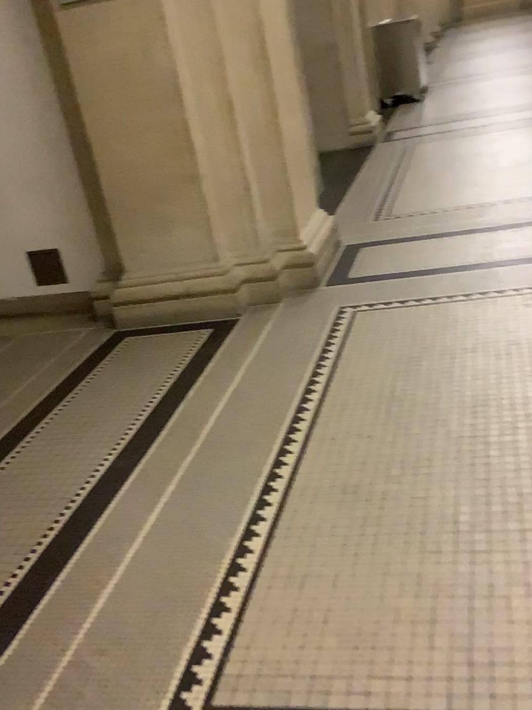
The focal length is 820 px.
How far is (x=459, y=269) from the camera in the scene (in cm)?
430

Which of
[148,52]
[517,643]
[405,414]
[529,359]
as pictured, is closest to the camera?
[517,643]

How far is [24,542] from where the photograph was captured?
2.63m

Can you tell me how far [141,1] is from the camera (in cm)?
389

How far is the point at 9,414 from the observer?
12.1ft

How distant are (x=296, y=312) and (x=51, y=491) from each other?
5.61 ft

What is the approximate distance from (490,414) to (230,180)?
2.13 meters

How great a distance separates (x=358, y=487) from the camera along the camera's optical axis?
2.54 metres

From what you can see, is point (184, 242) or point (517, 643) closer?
point (517, 643)

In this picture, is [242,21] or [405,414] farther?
[242,21]

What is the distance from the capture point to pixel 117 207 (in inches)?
171

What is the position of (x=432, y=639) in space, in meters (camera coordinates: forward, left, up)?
(1.87, -0.39, -0.66)

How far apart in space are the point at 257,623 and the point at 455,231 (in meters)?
3.36

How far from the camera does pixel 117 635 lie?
211 centimetres

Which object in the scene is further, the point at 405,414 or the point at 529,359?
the point at 529,359

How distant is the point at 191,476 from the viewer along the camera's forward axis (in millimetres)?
2813

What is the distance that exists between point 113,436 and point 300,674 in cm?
158

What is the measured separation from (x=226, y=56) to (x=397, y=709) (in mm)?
3321

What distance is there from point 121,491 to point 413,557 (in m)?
1.10

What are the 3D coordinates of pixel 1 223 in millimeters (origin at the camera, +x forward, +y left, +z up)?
(4852, 1527, 758)

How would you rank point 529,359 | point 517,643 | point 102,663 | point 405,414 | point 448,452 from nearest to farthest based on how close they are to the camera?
point 517,643 → point 102,663 → point 448,452 → point 405,414 → point 529,359

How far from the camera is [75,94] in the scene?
13.9 ft

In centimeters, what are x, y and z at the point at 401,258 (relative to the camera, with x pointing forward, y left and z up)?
(462, -76, 54)
